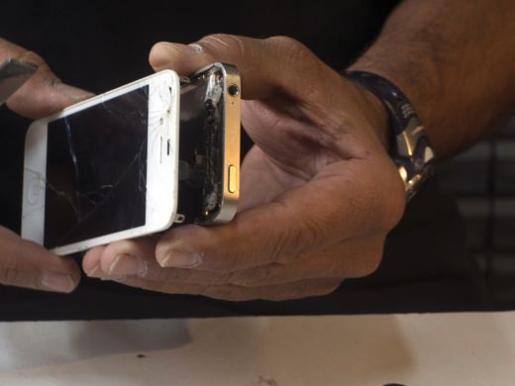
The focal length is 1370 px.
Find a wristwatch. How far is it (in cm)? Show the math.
Position in the image: (400, 131)
Opposite edges: (371, 72), (424, 181)
Size in pixels = sqrt((424 - 371)**2 + (181 - 72)**2) = 121 px
True size ~ 5.2 cm
Depth = focal length * true size / size in pixels = 1370 * 5.2 / 121 = 58.9 cm
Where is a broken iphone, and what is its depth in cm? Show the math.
Position in the image: (135, 160)
Opposite edges: (22, 212), (238, 115)
Size in pixels = sqrt((238 - 22)**2 + (212 - 115)**2) = 237 px
True size ~ 8.7 cm
Depth = focal length * true size / size in pixels = 1370 * 8.7 / 237 = 50.3 cm
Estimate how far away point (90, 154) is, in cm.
53.5
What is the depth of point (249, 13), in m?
0.651
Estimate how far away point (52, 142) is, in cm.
55.6
